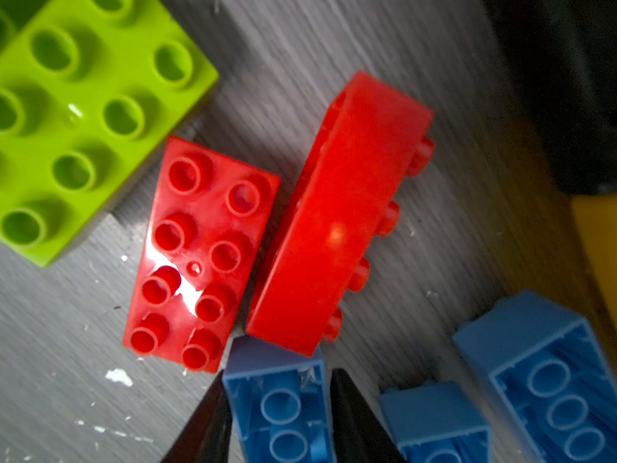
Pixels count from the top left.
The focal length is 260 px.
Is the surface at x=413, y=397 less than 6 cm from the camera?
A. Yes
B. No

B

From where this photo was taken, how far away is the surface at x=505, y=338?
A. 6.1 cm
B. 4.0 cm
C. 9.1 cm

C

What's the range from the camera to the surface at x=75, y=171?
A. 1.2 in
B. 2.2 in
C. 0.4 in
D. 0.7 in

B

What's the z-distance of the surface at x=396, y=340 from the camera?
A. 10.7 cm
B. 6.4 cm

A

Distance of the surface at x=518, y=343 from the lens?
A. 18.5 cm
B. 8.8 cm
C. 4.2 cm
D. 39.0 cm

B

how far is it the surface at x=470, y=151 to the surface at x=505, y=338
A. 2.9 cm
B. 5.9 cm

B

